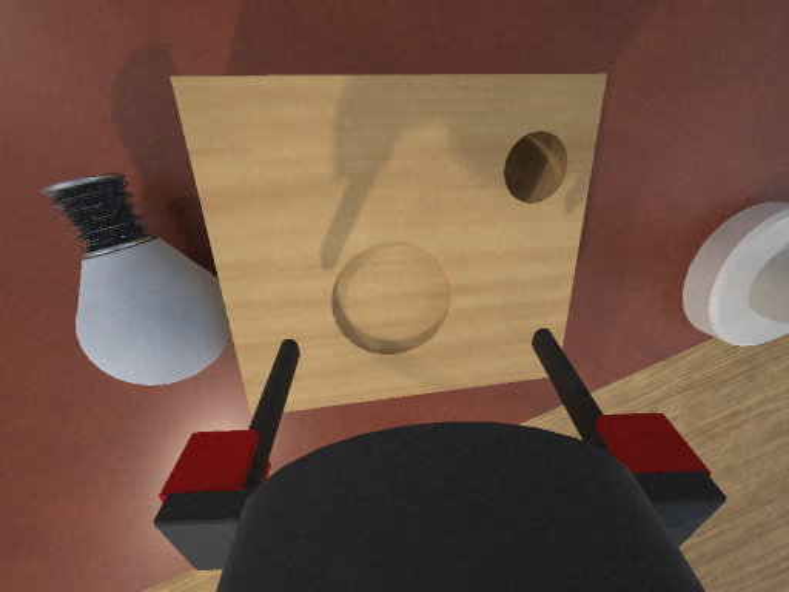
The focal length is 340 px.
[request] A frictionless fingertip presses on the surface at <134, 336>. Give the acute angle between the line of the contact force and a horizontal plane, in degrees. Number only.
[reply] 77
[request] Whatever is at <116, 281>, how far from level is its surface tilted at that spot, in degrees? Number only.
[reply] 31
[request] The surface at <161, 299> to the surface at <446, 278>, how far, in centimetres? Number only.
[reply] 11.1
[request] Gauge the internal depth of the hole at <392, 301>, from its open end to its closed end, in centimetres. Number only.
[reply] 0.4
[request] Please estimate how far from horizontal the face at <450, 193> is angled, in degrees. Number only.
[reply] 0
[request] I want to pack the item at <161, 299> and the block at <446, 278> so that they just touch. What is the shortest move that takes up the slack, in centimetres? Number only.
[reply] 0.5
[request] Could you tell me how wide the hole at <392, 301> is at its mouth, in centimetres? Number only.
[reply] 5.1
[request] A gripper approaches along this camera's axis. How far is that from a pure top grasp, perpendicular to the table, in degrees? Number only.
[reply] 23
